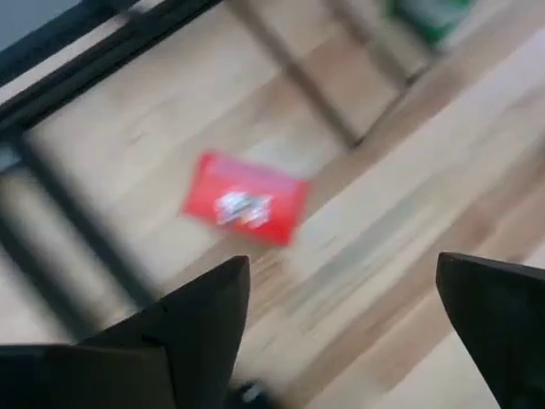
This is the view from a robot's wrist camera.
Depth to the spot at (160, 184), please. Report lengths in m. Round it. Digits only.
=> 0.35
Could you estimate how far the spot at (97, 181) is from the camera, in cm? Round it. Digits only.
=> 35
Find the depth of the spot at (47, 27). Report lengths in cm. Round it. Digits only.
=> 36
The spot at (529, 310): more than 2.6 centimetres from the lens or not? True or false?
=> true
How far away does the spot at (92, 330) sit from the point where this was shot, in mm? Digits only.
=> 322
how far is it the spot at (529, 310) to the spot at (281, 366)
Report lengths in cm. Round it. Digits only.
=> 30
